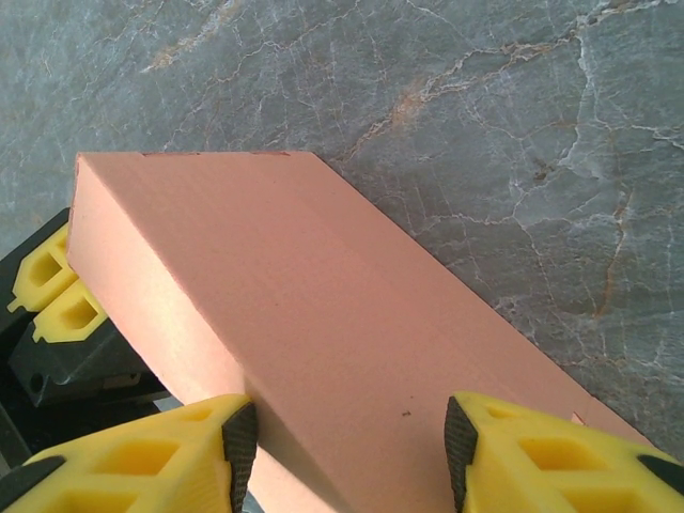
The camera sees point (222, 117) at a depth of 8.8 in.
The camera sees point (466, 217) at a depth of 6.2 in.
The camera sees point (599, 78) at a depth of 5.0 in.
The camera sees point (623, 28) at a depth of 4.8 in.
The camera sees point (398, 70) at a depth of 6.5 in.
